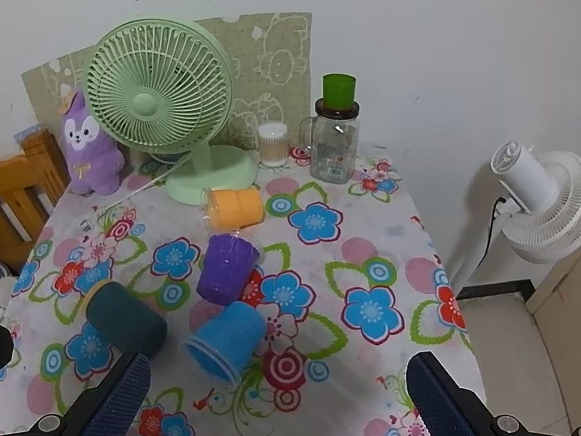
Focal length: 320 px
The physical width of the blue cup at (x=223, y=346) comes out to 0.060 m.
Looking at the orange cup at (x=228, y=209) and the green fan at (x=158, y=85), what sits nearer the lens is the green fan.
Going straight from the purple plush rabbit at (x=94, y=158) to the orange cup at (x=228, y=209) covers 0.323 m.
The purple plush rabbit at (x=94, y=158) lies at roughly 0.531 m from the camera.
